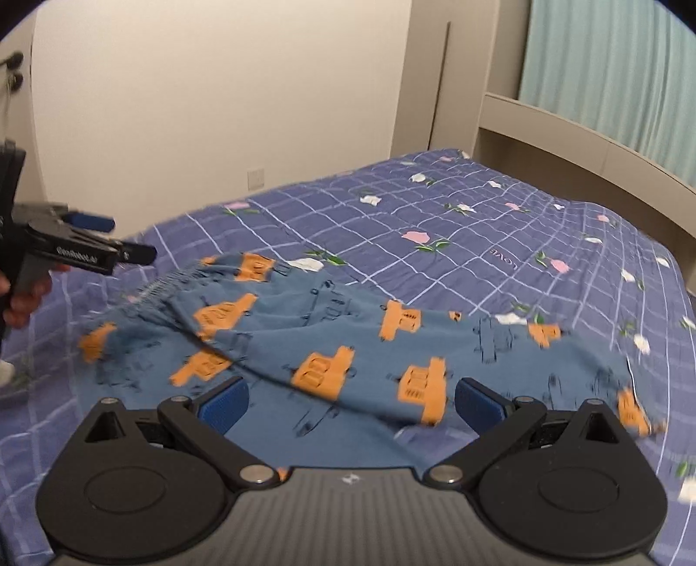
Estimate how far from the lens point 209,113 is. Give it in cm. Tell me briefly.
The estimated depth of point 209,113 from the camera is 104.2 cm.
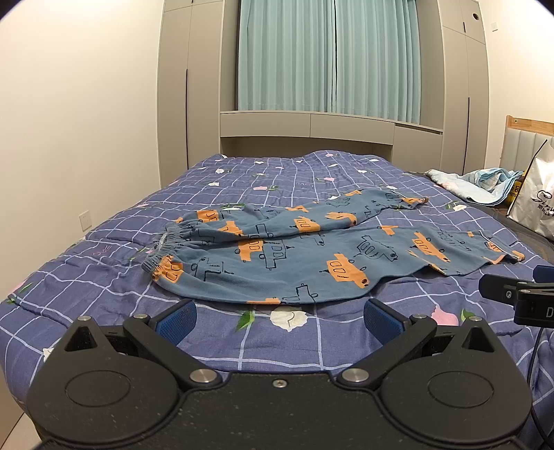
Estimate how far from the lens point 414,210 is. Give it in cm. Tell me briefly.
The estimated depth of point 414,210 from the camera is 58.0 cm.
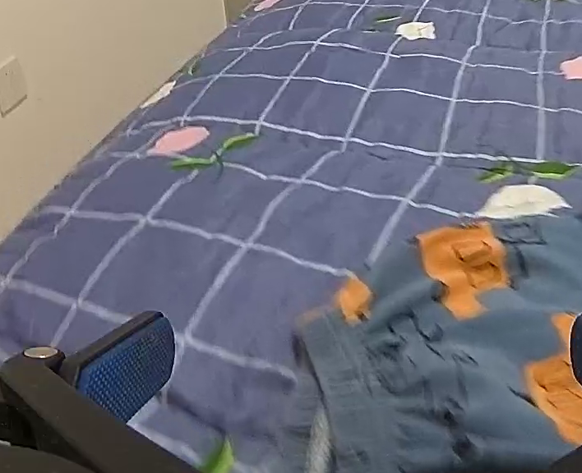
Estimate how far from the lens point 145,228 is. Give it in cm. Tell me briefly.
The estimated depth of point 145,228 from the camera is 35.6 cm.
